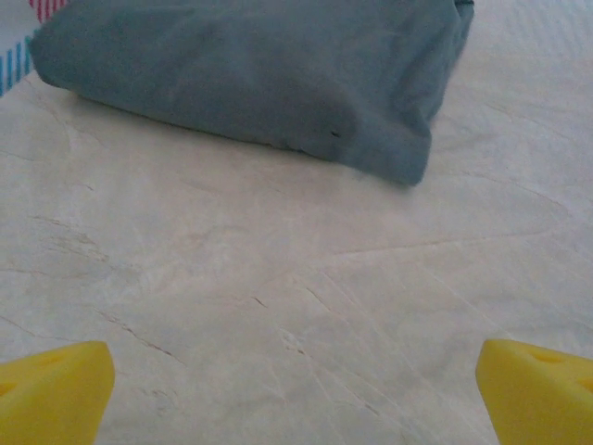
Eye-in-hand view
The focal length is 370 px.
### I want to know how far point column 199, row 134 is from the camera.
22.0 centimeters

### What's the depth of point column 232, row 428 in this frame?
12.6 centimeters

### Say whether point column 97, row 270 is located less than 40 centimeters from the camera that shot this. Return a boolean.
true

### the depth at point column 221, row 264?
16.6 centimeters

